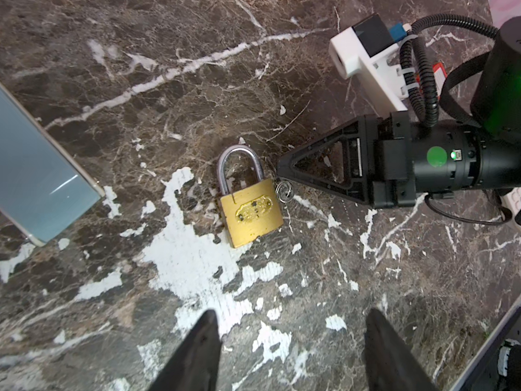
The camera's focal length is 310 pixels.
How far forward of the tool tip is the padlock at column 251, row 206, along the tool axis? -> 13.9cm.
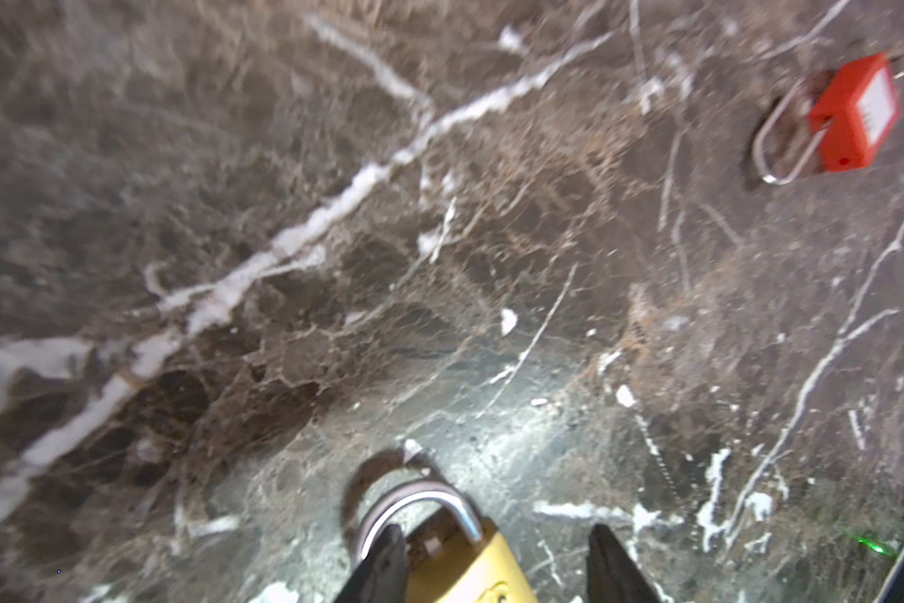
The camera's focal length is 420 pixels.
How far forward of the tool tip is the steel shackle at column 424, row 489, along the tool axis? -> 3.1cm.
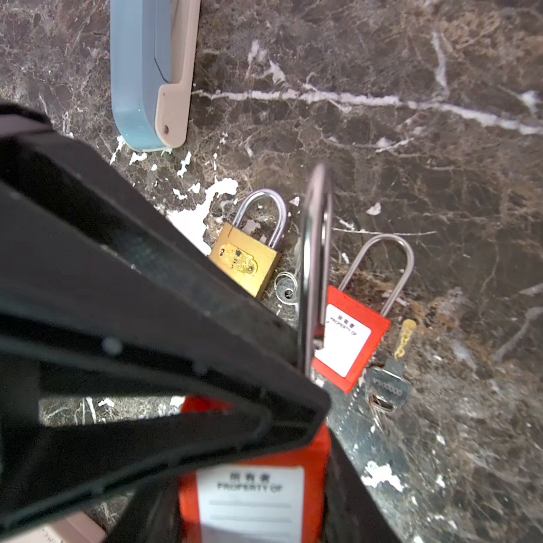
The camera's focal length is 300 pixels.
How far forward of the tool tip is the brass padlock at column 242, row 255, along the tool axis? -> 13.0cm.
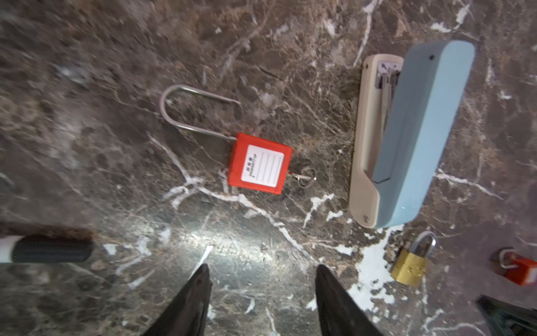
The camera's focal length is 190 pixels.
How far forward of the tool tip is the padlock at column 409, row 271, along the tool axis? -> 9.5cm.
